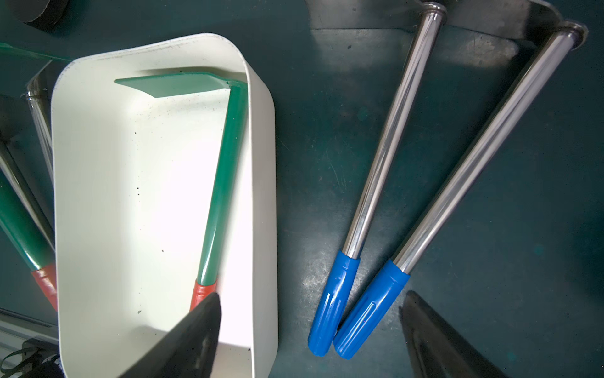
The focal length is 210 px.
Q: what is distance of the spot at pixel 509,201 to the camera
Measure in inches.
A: Estimated at 8.2 inches.
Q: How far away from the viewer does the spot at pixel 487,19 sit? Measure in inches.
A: I'd estimate 7.6 inches.
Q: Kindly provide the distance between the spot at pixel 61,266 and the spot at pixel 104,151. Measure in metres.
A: Roughly 0.134 metres in a straight line.
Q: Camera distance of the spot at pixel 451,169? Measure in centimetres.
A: Somewhere near 22.1 centimetres.
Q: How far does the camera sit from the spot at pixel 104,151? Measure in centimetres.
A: It's about 27.8 centimetres away.
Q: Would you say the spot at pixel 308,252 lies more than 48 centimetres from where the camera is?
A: no
